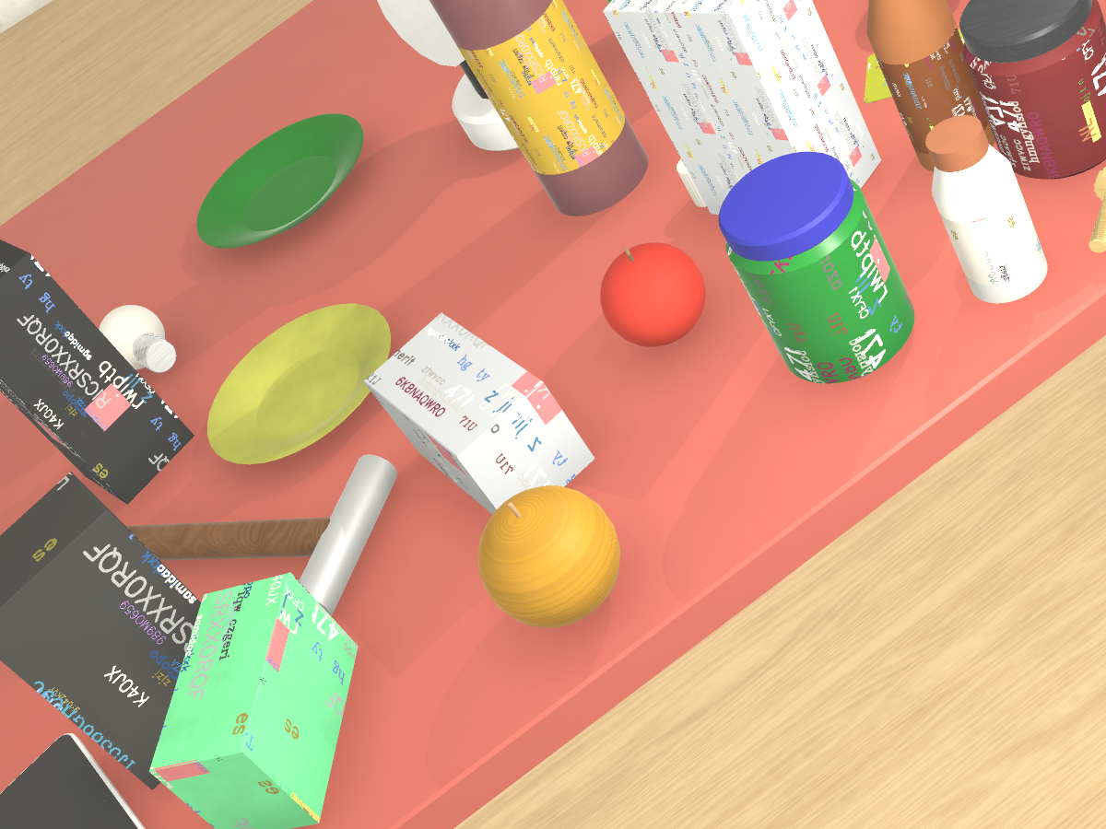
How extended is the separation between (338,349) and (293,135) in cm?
31.8

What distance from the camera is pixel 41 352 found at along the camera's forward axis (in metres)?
1.108

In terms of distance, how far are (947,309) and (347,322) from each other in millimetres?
453

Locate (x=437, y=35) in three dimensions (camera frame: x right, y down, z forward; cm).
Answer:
(-8.5, -28.0, 120.8)

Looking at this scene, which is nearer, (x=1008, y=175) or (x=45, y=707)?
(x=1008, y=175)

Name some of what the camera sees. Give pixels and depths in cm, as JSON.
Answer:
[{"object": "bulb", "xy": [139, 338], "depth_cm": 125.9}, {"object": "plate", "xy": [280, 180], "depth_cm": 140.2}]

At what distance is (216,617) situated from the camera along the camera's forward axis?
0.922 meters

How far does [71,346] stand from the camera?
44.14 inches

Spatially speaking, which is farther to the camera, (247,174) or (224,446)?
(247,174)

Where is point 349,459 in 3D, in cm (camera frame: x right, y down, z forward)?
(-13.6, 3.0, 109.4)

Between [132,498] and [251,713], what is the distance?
370 mm

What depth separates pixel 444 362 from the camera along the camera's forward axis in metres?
0.993

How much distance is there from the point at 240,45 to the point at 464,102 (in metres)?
2.300

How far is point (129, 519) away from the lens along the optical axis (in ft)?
3.830

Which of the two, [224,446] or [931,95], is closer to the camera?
[931,95]

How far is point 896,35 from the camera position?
3.101ft

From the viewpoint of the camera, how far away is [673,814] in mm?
1629

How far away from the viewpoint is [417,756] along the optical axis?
88.4cm
